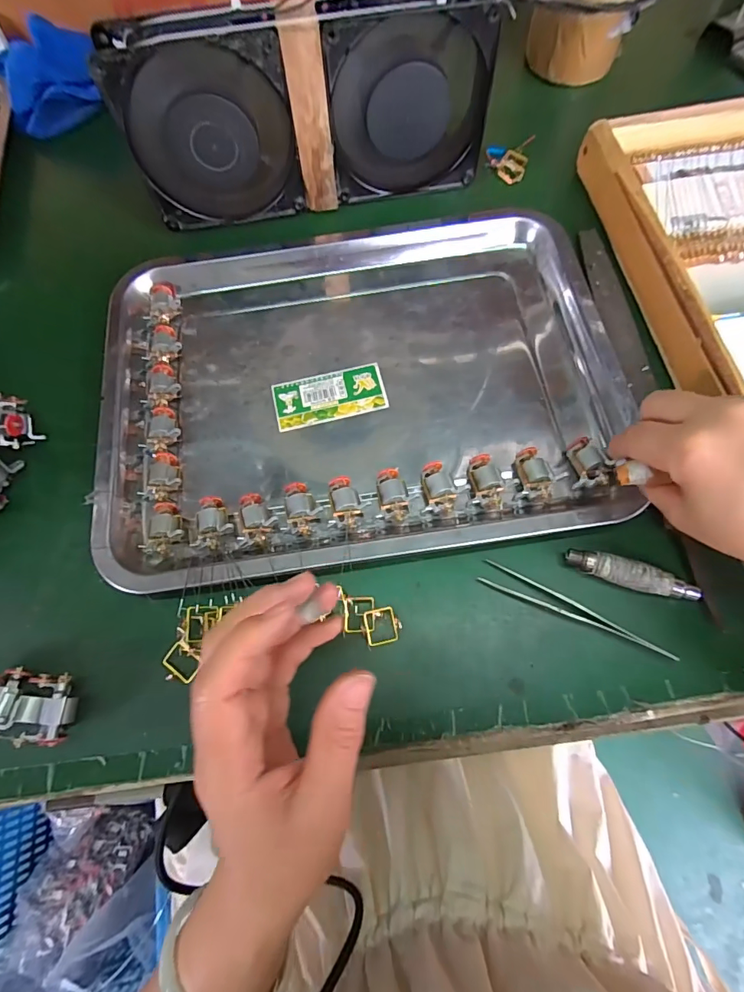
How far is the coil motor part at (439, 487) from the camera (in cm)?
29.5
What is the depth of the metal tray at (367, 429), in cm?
32.6
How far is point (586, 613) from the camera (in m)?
0.26
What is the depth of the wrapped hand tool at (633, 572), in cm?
26.6
